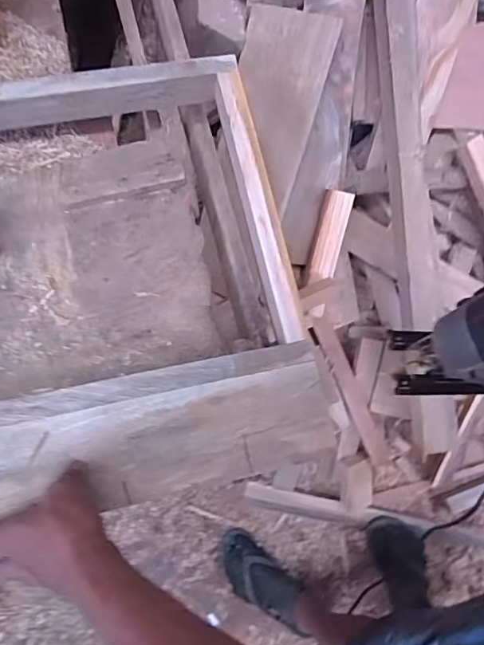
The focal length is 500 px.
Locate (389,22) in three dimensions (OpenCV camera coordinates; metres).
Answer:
(0.266, -0.540, 0.914)

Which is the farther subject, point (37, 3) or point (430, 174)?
point (430, 174)

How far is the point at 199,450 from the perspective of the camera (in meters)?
0.501

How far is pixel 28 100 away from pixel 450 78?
0.843m

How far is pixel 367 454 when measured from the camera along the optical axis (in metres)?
1.089

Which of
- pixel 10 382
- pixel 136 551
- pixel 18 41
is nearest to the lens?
pixel 10 382

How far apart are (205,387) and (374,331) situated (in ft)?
2.284

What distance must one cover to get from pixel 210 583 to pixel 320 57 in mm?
1113

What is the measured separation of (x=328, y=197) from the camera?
3.161ft

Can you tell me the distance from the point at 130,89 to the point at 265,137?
14.04 inches

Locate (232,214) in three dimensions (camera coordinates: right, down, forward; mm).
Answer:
(-13, -148, 688)

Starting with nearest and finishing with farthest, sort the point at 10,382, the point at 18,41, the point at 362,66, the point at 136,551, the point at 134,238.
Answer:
1. the point at 10,382
2. the point at 134,238
3. the point at 18,41
4. the point at 362,66
5. the point at 136,551

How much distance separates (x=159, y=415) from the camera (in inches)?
19.82

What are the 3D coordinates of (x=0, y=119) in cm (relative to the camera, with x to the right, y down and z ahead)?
(-28.8, -24.0, 59.4)

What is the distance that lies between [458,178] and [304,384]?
2.371ft

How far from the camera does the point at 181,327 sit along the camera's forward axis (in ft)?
1.898

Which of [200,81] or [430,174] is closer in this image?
[200,81]

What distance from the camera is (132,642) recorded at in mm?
295

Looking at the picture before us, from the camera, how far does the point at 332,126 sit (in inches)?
37.29

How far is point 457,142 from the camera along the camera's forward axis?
3.456ft

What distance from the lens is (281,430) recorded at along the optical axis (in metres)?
0.517

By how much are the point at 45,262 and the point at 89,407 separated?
0.643ft

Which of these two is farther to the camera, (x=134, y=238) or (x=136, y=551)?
(x=136, y=551)
